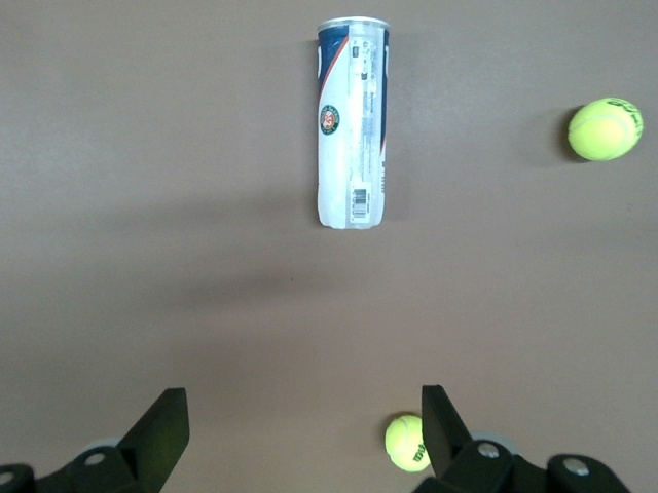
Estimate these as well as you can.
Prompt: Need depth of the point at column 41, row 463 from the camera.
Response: Roughly 59.4 centimetres from the viewpoint.

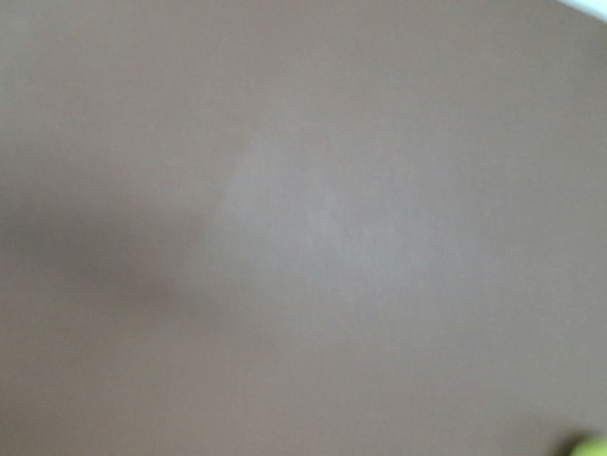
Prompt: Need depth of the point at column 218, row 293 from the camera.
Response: Roughly 50.4 centimetres from the viewpoint.

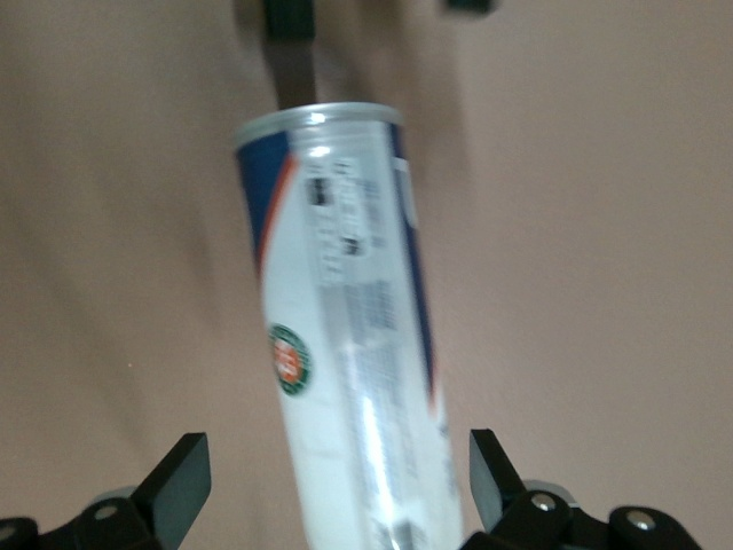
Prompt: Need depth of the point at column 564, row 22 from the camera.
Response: Roughly 23.8 centimetres from the viewpoint.

